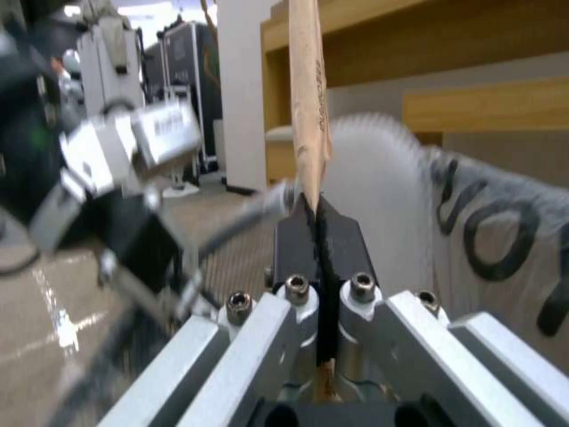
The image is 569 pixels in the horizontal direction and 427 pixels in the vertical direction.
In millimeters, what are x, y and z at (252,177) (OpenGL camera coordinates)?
(-249, 209, -2160)

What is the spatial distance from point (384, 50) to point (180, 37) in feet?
8.65

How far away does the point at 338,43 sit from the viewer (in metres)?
1.36

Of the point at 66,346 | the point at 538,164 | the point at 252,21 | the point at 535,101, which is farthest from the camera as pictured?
the point at 252,21

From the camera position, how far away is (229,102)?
221.2cm

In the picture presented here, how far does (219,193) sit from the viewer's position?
2346 mm

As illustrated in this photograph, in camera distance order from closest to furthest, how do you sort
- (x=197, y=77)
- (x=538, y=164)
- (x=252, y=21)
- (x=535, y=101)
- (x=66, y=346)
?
(x=535, y=101) → (x=66, y=346) → (x=538, y=164) → (x=252, y=21) → (x=197, y=77)

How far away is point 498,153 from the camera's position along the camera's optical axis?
1.06 m

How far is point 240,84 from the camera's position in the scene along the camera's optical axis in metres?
2.09

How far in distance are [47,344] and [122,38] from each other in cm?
183.9

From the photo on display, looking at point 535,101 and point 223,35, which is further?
point 223,35

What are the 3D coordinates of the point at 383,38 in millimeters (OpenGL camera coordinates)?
(414, 560, -1224)

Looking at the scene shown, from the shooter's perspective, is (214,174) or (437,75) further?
(214,174)

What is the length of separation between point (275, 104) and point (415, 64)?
597 mm

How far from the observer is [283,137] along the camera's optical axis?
1.05 metres

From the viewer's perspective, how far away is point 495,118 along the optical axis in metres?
0.71

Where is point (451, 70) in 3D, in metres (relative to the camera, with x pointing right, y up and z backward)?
(0.637, 0.414, -1.101)

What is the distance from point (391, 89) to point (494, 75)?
37.7cm

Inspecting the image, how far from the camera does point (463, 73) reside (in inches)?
42.45

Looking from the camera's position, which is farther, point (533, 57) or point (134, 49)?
point (134, 49)

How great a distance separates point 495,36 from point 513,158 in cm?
32.6

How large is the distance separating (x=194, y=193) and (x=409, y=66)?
1801 mm

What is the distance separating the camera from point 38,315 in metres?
0.94
